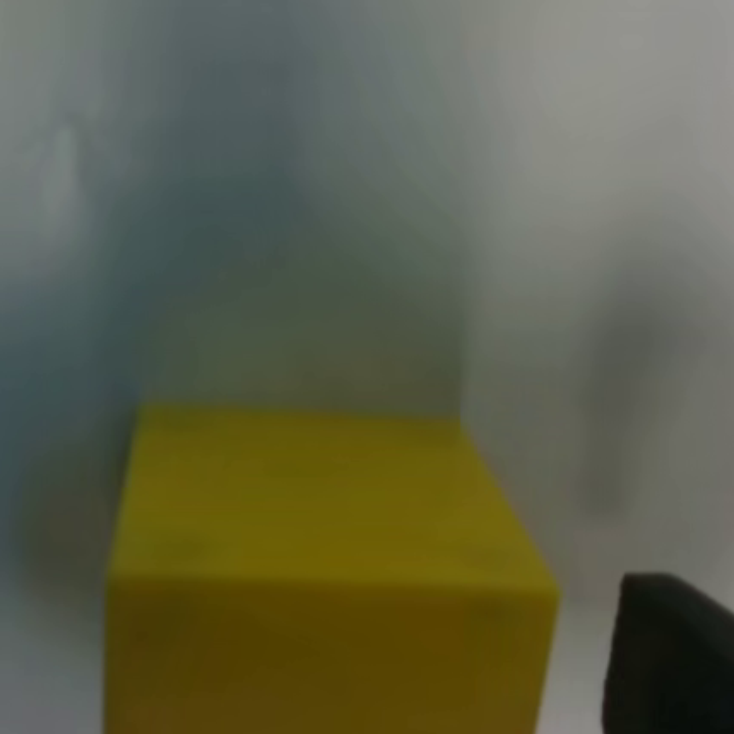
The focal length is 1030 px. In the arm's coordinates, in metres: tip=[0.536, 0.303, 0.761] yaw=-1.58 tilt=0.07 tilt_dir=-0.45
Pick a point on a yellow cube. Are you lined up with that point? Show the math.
Yellow cube: at (327, 574)
Spot straight below the gripper: (279, 610)
Error right in the image ≈ 0.004 m
Error up in the image ≈ 0.016 m
Image right, in the arm's axes = (cos(yaw), sin(yaw)) = (cos(-1.58), sin(-1.58)) = (-0.009, -1.000)
Image up, in the arm's axes = (-sin(yaw), cos(yaw)) = (1.000, -0.009)
Move = error right * image right + error up * image up = 0.004 * (-0.009, -1.000) + 0.016 * (1.000, -0.009) = (0.016, -0.004) m
Goal = tip + move = (0.536, 0.303) + (0.016, -0.004) = (0.552, 0.299) m
Distance to move = sqrt(0.016^2 + (-0.004)^2) = 0.016 m
Lined up (within 0.02 m)? 0.016 < 0.02, so yes
